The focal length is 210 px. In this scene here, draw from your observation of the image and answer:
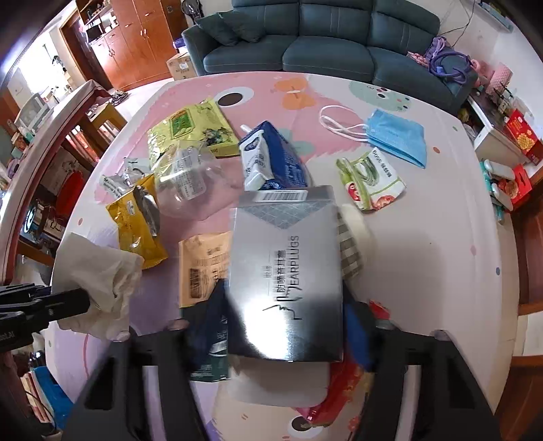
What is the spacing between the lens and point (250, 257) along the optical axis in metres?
0.11

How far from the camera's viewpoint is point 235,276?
0.10m

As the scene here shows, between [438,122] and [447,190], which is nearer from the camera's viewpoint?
[447,190]

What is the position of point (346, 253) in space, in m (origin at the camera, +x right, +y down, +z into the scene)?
(0.039, 0.012, 0.120)

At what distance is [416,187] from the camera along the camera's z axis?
184 mm

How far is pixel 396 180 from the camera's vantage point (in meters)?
0.17

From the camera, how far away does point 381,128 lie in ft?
0.62

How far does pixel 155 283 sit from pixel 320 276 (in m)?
0.15

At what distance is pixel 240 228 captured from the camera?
0.382ft

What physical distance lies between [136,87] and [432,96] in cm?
324.0

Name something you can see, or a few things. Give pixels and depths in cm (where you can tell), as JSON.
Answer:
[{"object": "brown-and-green milk carton", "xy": [204, 268]}, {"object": "sofa", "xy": [305, 51]}, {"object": "green wrapper", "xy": [373, 183], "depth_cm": 18.5}, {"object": "red packet", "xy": [346, 380], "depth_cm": 9.0}, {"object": "clear plastic bottle", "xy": [190, 183]}, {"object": "blue-and-white carton", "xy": [272, 163], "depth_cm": 15.2}]

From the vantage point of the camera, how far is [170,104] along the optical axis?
27.6 cm

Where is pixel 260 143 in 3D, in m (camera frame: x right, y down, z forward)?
(-0.016, -0.072, 0.155)

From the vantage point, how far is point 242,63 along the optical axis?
103.3cm

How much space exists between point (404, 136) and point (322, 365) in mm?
234

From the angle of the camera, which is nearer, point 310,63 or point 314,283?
point 314,283

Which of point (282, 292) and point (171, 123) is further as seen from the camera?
point (171, 123)

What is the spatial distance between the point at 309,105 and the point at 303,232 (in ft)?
0.71
